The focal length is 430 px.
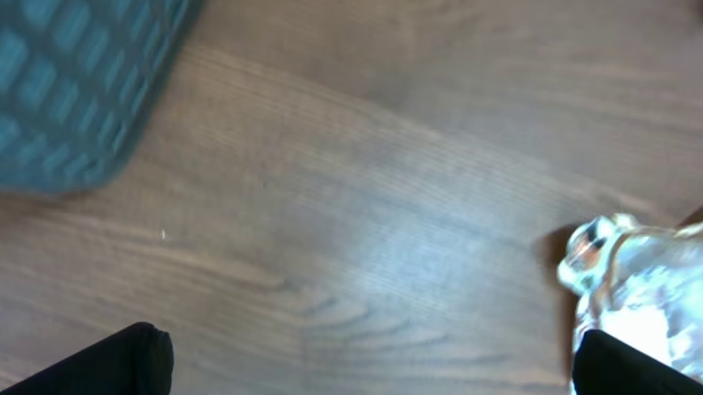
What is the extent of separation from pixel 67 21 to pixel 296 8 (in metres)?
0.203

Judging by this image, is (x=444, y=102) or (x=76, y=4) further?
(x=444, y=102)

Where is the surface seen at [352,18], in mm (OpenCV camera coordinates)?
(2, -161, 382)

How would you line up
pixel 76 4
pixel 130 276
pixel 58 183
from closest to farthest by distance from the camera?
pixel 76 4
pixel 58 183
pixel 130 276

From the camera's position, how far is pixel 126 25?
26.7 centimetres

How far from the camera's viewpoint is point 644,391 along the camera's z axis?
0.070 meters

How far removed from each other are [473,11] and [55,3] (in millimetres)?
321

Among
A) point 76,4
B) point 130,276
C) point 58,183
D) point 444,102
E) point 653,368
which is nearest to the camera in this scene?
point 653,368

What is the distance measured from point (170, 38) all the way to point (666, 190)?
1.417 feet

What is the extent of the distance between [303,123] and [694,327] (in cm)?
33.9

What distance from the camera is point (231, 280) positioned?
0.334m

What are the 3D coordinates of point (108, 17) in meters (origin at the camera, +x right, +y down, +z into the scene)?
(-0.140, -0.103, 0.248)

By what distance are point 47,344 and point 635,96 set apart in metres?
0.528

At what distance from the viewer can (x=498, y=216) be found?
350 millimetres

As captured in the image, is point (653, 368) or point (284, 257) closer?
point (653, 368)

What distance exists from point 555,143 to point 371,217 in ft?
0.577

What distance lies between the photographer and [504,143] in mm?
363

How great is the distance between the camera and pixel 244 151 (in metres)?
0.355

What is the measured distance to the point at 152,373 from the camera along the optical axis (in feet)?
0.308

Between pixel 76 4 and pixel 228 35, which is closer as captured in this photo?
pixel 76 4

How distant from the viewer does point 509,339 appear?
331 millimetres

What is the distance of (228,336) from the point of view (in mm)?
326

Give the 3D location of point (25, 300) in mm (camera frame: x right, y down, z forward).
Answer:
(-245, 77, 327)
